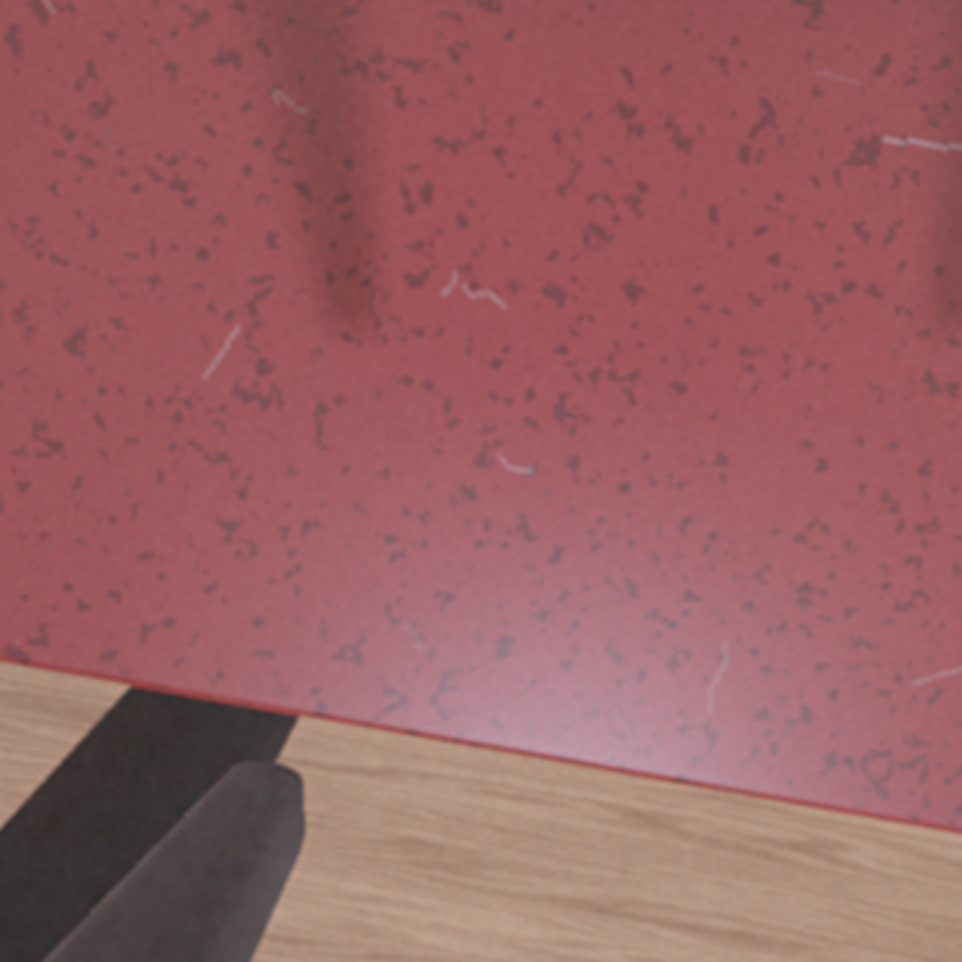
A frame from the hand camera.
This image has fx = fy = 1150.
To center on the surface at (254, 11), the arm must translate left.
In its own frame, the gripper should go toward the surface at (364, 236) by 0.037 meters to the left and 0.053 meters up.
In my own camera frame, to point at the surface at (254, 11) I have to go up.
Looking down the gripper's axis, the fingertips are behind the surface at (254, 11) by 0.054 meters.
